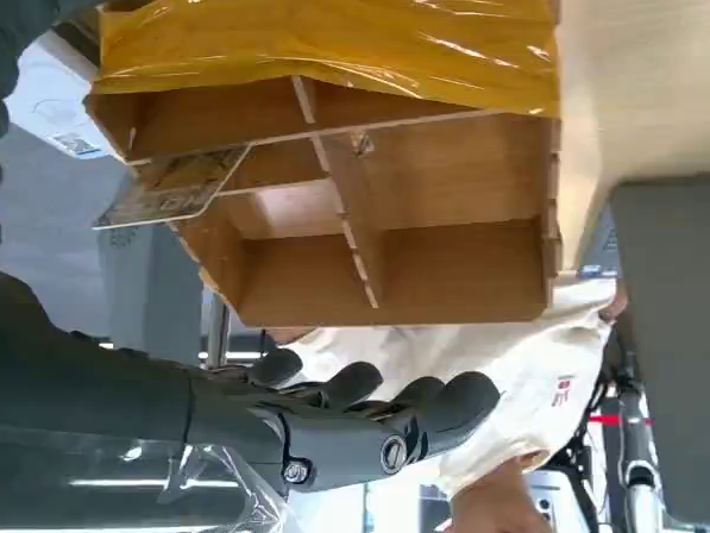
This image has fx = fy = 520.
z offset the box seen at (396, 234) from the spot at (189, 137) = 0.088 metres.
z offset the spot at (176, 314) from the spot at (492, 139) = 0.942 metres.
the spot at (236, 261) depth (from camera) = 0.332 metres.
point-to-point distance the box seen at (396, 234)–the spot at (189, 137) = 0.139 metres.
the spot at (516, 240) observed depth = 0.300 metres.
